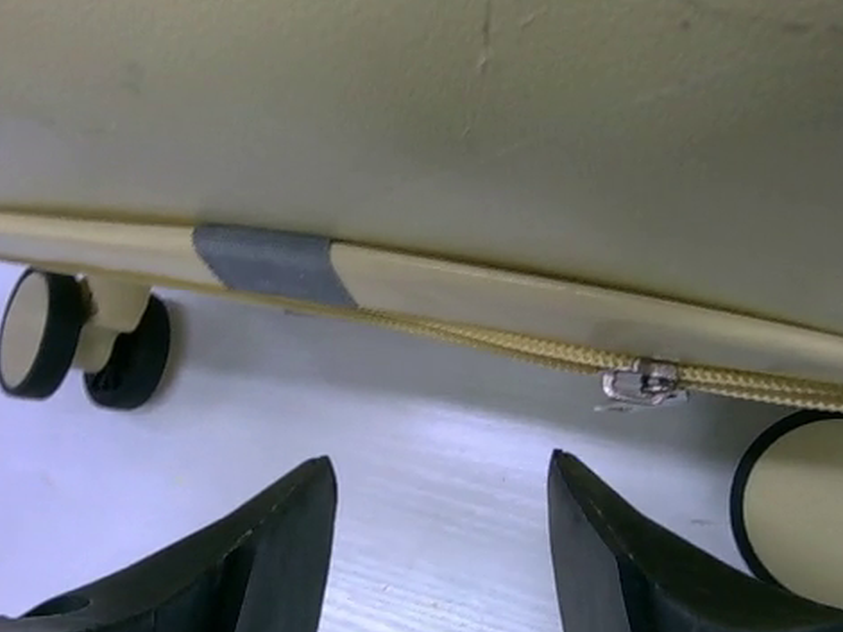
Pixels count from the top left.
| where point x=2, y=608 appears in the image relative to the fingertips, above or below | below |
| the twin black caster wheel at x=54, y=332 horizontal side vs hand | left |
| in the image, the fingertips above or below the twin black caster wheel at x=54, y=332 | below |
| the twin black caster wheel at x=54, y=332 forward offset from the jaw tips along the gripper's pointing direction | 10.2 cm |
